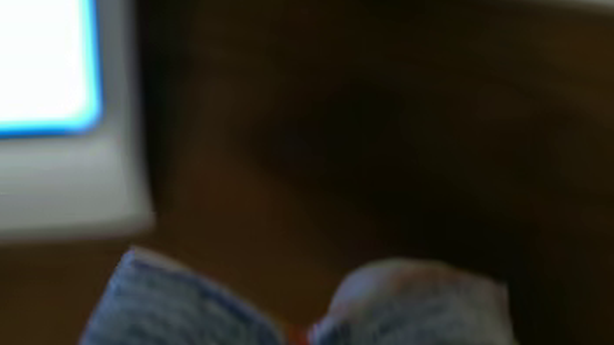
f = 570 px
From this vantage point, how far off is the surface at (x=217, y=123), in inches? 10.7 inches.
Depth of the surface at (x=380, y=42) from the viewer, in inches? 11.8 inches.
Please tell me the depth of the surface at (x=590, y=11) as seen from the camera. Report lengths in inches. 12.9 inches.
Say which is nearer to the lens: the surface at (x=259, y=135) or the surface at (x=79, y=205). The surface at (x=79, y=205).
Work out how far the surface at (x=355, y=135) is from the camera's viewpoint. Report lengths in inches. 11.2 inches.
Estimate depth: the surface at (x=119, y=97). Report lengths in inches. 7.4 inches.
